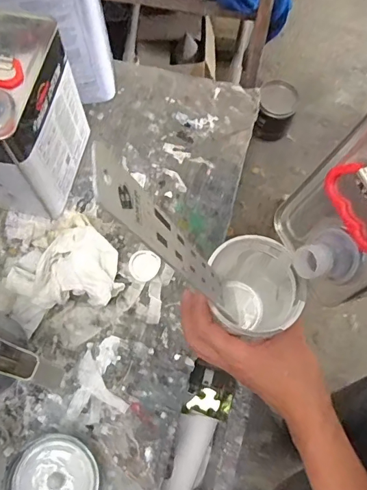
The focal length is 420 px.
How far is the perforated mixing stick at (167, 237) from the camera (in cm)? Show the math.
Endpoints: (91, 154), (236, 323)
Real size ≈ 14.9 cm
Apparent size = √((236 − 91)² + (323 − 154)²) = 223 px
Distance from the camera = focal length × real size ÷ apparent size = 420 × 14.9 ÷ 223 = 28.1 cm
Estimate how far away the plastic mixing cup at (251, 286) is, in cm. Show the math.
Endpoints: (256, 234), (256, 339)
Real size ≈ 9.9 cm
Apparent size = 339 − 234 = 105 px
Distance from the camera = focal length × real size ÷ apparent size = 420 × 9.9 ÷ 105 = 39.6 cm
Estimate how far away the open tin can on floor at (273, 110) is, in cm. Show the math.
Endpoints: (280, 80), (270, 141)
Real size ≈ 22.3 cm
Apparent size = √((280 − 270)² + (141 − 80)²) = 62 px
Distance from the camera = focal length × real size ÷ apparent size = 420 × 22.3 ÷ 62 = 151.1 cm
